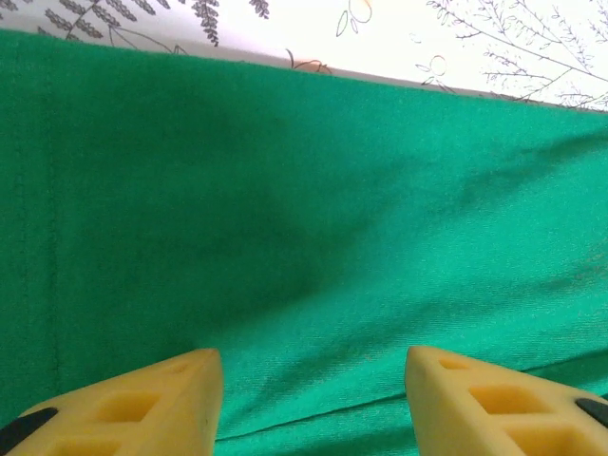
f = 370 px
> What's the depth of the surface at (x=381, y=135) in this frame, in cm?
roughly 12.9 cm
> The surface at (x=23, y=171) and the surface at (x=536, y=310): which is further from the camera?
the surface at (x=536, y=310)
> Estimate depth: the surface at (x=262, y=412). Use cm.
roughly 11.1 cm
